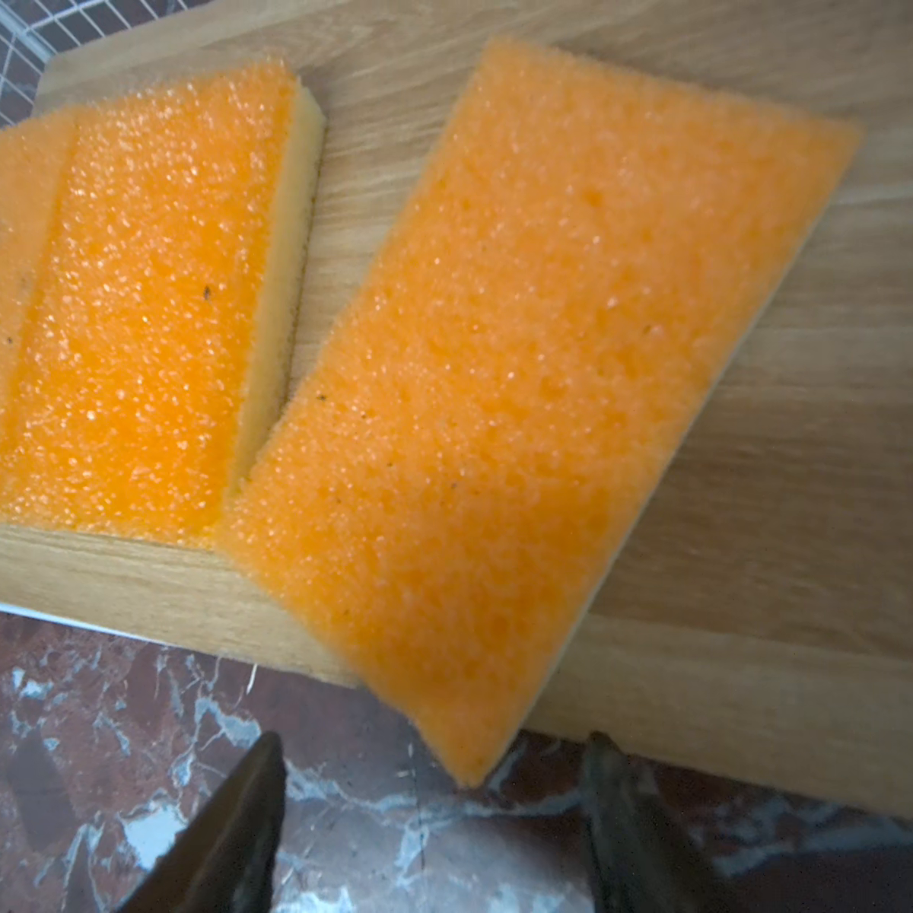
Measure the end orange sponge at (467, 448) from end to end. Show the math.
Real size ≈ 12.1 cm
Edge pixels: (344, 658), (681, 84)
Size in the image = √((681 − 344)² + (658 − 84)²) = 666 px
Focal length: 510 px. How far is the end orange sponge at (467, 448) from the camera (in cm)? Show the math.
Depth = focal length × real size ÷ size in the image = 510 × 12.1 ÷ 666 = 9.3 cm
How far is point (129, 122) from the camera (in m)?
0.145
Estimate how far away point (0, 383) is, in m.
0.145
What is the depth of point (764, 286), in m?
0.090
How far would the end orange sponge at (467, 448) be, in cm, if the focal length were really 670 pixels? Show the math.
Depth = focal length × real size ÷ size in the image = 670 × 12.1 ÷ 666 = 12.2 cm
